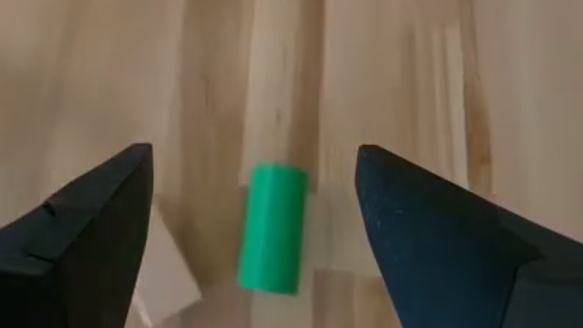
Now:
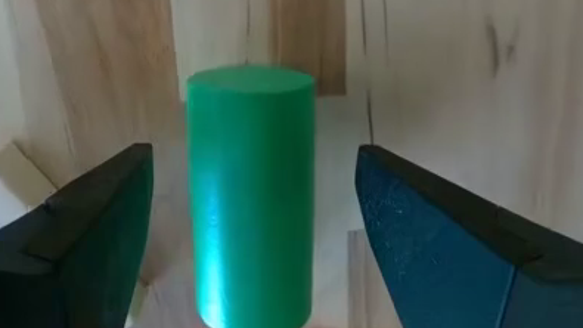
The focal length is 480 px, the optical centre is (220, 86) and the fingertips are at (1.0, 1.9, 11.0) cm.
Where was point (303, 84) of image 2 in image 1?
[302, 171]
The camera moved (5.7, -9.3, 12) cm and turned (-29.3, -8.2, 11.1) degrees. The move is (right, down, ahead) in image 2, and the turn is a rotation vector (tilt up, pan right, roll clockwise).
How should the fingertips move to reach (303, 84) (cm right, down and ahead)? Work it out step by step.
Same point in image 1: (302, 171)
Lens distortion: small
With the camera's turn undone = (302, 171) rotated by (29.3, 8.2, -11.1) degrees = (373, -109)
Disparity in y = -109 - 84 = -193 px
Pixels from centre = -109 - 86 = -195 px
Depth = (focal length * move down - pixels from centre * move ahead) / disparity = (480 * (-9.3) - (-195) * 12) / (-193) = (-4464 - (-2340)) / (-193) = -2124 / (-193) = 11.0 cm
Right of the camera = (x - centre x) * depth / focal length = (303 - 220) * 11.0 / 480 = 1.9 cm
Down from the camera = (y - centre y) * depth / focal length = (84 - 86) * 11.0 / 480 = 0.0 cm
Offset = (right, down, depth) - fingertips = (1.9, 0.0, 11.0) - (1.0, 1.9, 11.0) = (0.9, -1.9, 0.0) cm
Between the fingers? maybe
